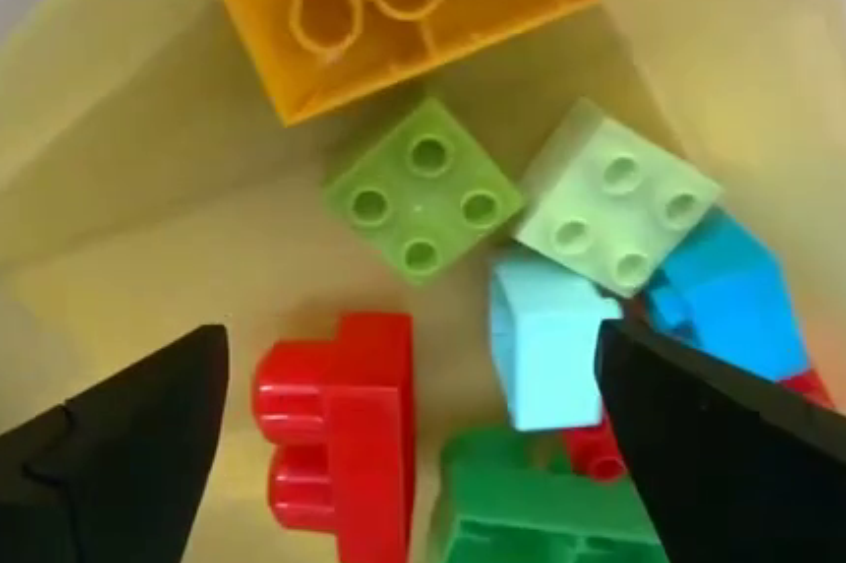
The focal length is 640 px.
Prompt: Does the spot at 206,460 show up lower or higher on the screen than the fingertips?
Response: Lower

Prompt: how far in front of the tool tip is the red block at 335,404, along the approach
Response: 22 millimetres

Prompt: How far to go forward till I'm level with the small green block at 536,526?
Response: 20 millimetres

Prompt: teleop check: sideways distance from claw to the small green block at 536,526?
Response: Right 32 millimetres

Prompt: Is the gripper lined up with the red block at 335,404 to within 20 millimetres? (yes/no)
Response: No

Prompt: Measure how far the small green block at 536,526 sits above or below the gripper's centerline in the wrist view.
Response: Down 59 millimetres

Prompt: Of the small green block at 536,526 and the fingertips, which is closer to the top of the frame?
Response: The fingertips

